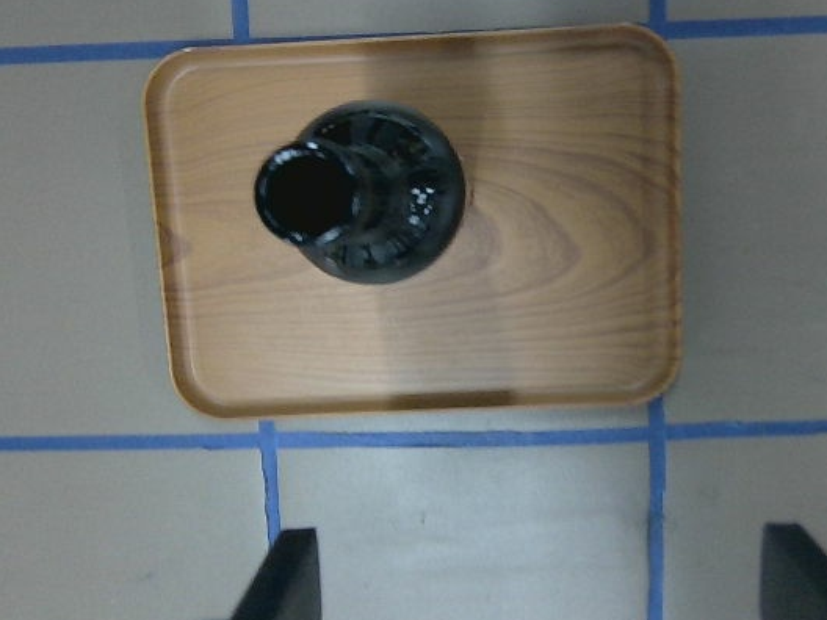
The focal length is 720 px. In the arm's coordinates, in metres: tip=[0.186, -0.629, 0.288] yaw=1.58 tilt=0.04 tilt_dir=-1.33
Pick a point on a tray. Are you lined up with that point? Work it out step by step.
Tray: at (548, 304)
Where the gripper would land: (516, 325)
Offset right in the image ≈ 0.020 m
Offset up in the image ≈ 0.013 m
Image right, in the arm's axes = (cos(yaw), sin(yaw)) = (cos(1.58), sin(1.58)) = (-0.009, 1.000)
Image up, in the arm's axes = (-sin(yaw), cos(yaw)) = (-1.000, -0.009)
Move = offset right * image right + offset up * image up = 0.020 * (-0.009, 1.000) + 0.013 * (-1.000, -0.009) = (-0.013, 0.020) m
Target = tip + move = (0.186, -0.629) + (-0.013, 0.020) = (0.173, -0.609) m
Distance to move = sqrt((-0.013)^2 + 0.020^2) = 0.024 m
Lined up (within 0.02 m)? 0.024 >= 0.02, so no
